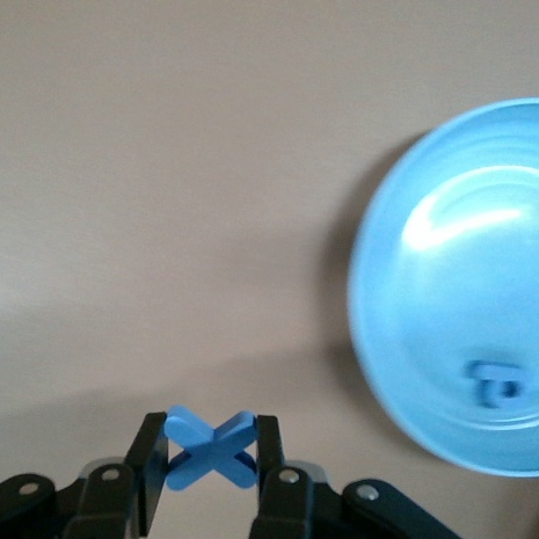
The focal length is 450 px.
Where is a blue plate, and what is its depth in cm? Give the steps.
Position in the image: (479, 271)
Endpoints: (476, 109), (476, 468)
Apparent size = 468 − 109 = 359 px
True size ≈ 18.9 cm
Depth = focal length × true size / apparent size = 450 × 18.9 / 359 = 23.7 cm
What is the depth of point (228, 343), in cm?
24.8
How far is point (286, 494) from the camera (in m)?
0.11
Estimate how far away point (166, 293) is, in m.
0.24
